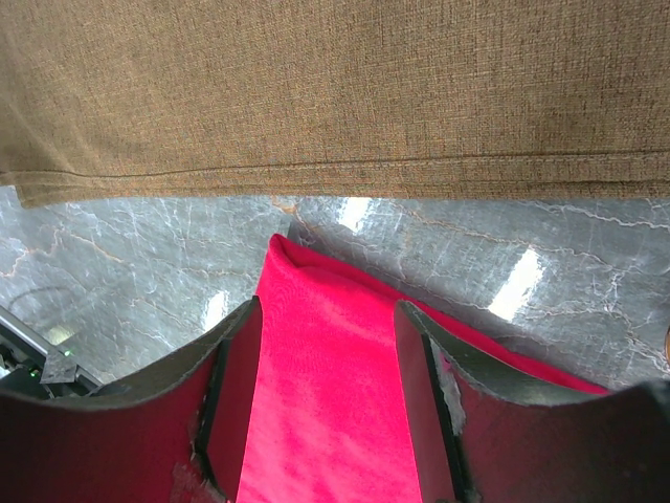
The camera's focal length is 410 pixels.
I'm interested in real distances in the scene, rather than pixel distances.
The point at (249, 359) from the point at (347, 117), distance? A rough figure will do.
11 centimetres
Which one is deeper in the image, the point at (249, 359) or the point at (128, 270)?
the point at (128, 270)
Can you tell if the point at (104, 91) is more than 10 centimetres away from the camera?
yes
distance from camera to the point at (39, 239)? A rough figure will do.
36 centimetres
Compute the depth of the point at (82, 125) in camera coordinates. A rough figure will do.
27 centimetres
Quick one: the point at (347, 117) nearer the lens than the point at (183, 296)?
yes
Distance, the point at (82, 125) to the point at (128, 270)? A rough figure will do.
11 centimetres
